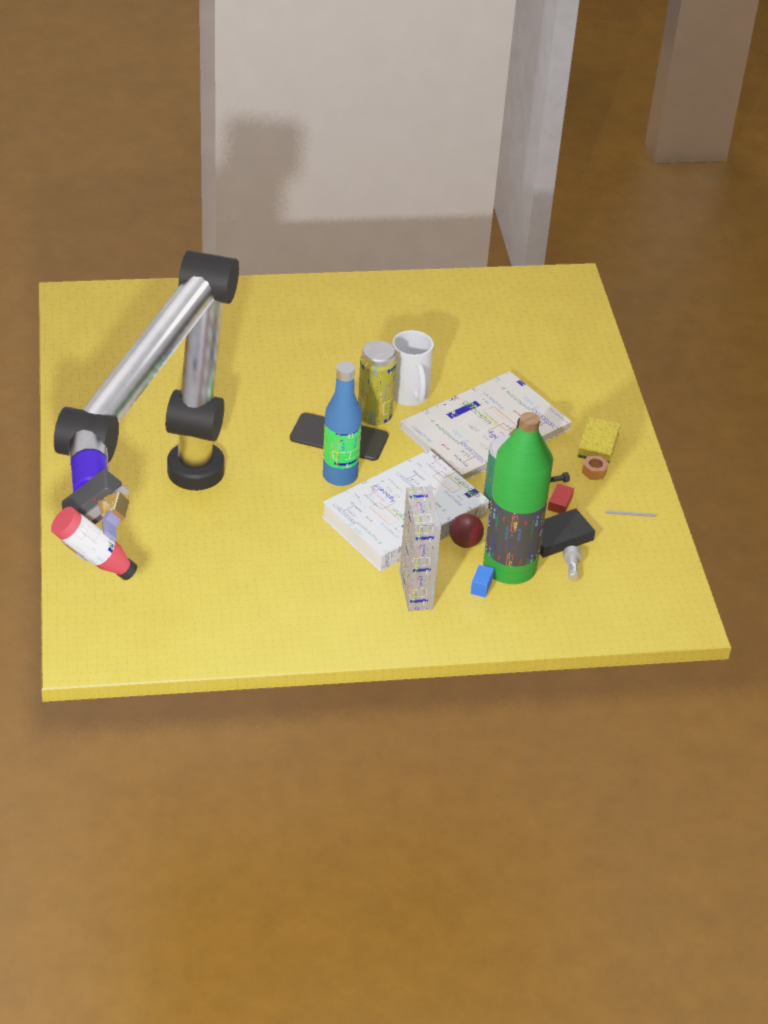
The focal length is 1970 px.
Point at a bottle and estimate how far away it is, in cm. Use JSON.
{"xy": [518, 503], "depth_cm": 302.8}
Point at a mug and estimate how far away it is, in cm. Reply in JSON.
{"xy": [412, 367], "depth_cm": 340.2}
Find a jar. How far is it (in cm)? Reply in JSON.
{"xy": [377, 382], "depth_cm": 334.3}
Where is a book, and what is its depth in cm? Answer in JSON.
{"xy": [383, 506], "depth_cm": 321.4}
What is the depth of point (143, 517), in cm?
321.5
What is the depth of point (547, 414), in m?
3.44
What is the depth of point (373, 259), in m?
4.56
